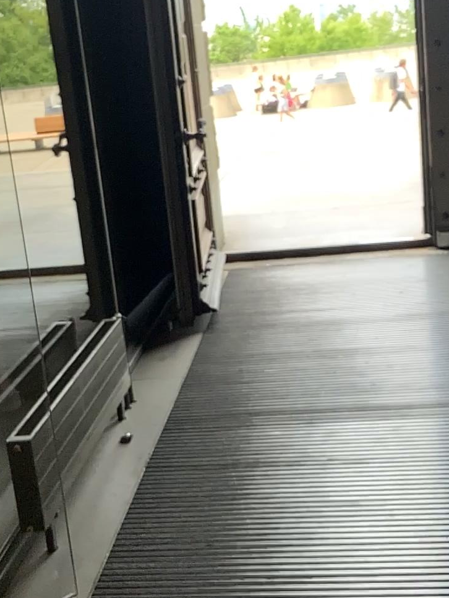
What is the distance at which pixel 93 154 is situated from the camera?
4.13 metres

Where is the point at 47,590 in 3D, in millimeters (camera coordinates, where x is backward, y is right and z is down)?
(-2744, -488, 803)

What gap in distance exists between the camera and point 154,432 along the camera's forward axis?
3.78 m

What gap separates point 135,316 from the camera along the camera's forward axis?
4803 mm

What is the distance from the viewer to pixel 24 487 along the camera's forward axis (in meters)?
3.06

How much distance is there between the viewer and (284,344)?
15.1 ft

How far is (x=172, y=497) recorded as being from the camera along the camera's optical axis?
323 cm

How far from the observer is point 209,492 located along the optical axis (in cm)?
324

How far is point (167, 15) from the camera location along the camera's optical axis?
4.69 metres

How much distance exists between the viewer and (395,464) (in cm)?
329

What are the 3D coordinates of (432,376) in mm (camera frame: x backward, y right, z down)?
(-4033, 838, 313)
